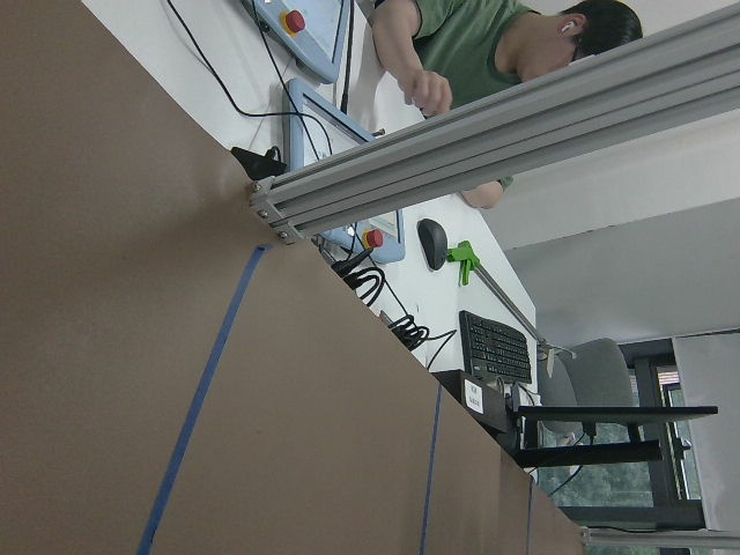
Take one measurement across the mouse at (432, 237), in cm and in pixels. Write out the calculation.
True size ≈ 10.4 cm
Endpoints: (427, 218), (441, 266)
Size in the image = √((441 - 427)² + (266 - 218)²) = 50 px
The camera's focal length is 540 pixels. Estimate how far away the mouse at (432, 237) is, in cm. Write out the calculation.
Distance = focal length · true size / size in the image = 540 · 10.4 / 50 = 112.3 cm
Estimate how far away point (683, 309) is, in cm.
253.7
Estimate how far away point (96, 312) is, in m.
0.37
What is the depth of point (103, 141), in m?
0.40
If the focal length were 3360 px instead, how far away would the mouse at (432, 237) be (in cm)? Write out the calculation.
Distance = focal length · true size / size in the image = 3360 · 10.4 / 50 = 698.9 cm
